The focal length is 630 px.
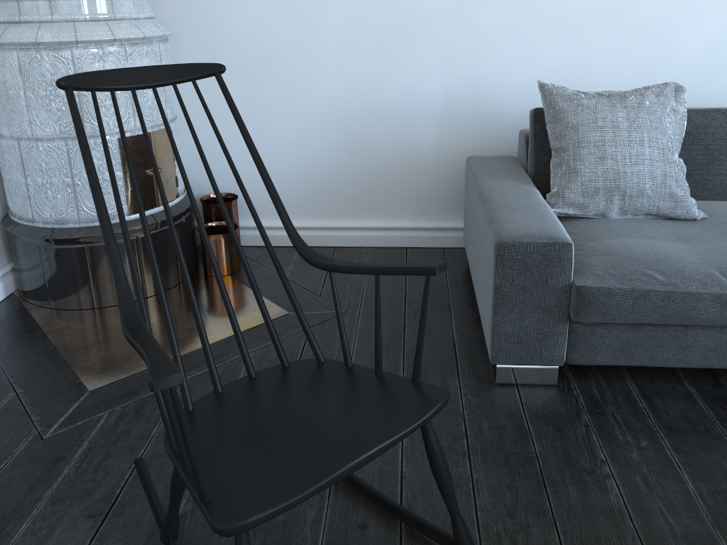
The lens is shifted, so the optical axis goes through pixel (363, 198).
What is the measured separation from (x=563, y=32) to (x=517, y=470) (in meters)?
1.84

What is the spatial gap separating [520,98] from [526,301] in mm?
1239

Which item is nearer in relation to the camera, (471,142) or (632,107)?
(632,107)

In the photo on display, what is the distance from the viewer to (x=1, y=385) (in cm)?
198

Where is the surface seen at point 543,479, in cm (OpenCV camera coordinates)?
(45, 70, 155)

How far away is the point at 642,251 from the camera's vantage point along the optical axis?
1904 millimetres

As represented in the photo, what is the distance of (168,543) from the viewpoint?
53.0 inches

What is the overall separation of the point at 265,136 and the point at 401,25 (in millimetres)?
801

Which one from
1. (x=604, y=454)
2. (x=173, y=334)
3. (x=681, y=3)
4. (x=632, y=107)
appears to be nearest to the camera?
(x=173, y=334)

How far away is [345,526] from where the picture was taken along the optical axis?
4.65ft

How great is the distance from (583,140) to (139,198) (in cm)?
151

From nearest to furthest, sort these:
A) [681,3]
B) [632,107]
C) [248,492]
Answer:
[248,492], [632,107], [681,3]

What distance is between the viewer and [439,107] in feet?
9.25

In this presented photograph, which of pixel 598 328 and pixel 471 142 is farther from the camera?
pixel 471 142

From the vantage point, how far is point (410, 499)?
58.7 inches

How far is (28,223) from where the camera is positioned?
2.41 meters

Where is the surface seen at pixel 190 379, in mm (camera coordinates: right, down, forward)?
(-551, 578, 1991)

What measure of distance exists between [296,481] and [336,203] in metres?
2.02

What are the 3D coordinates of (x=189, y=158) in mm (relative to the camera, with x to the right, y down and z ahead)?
(-830, -188, 2977)

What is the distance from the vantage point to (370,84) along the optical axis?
9.21ft

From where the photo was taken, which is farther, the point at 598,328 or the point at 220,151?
the point at 220,151

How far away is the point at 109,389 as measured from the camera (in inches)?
76.6

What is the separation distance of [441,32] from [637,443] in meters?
1.77
